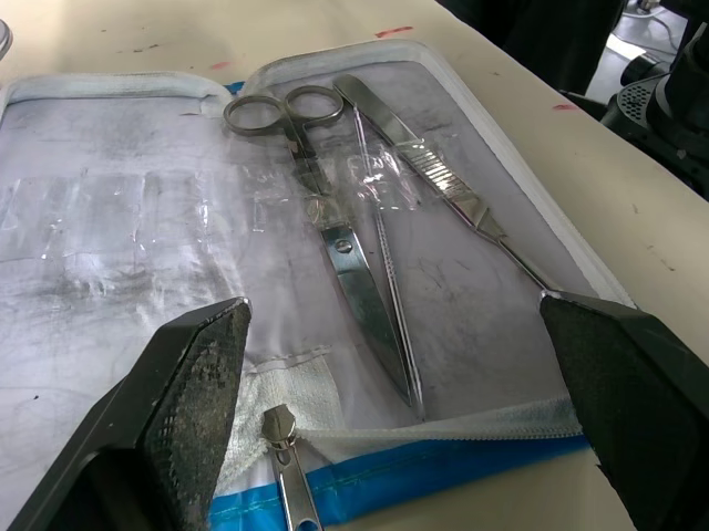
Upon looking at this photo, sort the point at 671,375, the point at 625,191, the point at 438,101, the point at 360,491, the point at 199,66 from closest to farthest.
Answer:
1. the point at 671,375
2. the point at 360,491
3. the point at 625,191
4. the point at 438,101
5. the point at 199,66

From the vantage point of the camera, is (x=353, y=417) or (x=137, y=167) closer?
(x=353, y=417)

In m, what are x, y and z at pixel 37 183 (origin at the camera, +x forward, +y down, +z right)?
(0.142, -0.027, -0.106)

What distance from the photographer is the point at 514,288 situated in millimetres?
106

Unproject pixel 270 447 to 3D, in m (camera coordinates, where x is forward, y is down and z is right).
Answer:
(0.086, 0.036, -0.017)

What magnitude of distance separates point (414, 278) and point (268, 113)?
91 mm

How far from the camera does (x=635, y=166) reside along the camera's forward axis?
141 millimetres

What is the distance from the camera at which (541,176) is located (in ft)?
0.458

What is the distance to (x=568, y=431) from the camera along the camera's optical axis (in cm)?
8.6

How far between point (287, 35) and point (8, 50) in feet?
0.507

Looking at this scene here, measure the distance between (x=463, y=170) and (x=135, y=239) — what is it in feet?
0.318

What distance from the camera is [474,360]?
0.095 meters

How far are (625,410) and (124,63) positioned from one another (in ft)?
0.817

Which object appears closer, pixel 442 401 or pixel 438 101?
pixel 442 401

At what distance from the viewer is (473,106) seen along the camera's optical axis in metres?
0.157

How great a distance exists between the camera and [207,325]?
0.262 feet

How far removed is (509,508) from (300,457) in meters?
0.040

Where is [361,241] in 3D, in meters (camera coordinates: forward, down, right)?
(0.118, -0.006, 0.001)

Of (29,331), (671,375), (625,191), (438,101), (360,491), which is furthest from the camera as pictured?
(438,101)

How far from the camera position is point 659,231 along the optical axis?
123 mm

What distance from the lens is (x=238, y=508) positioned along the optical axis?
0.079 metres

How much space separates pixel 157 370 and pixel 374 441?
43 millimetres

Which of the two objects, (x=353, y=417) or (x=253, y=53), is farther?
(x=253, y=53)
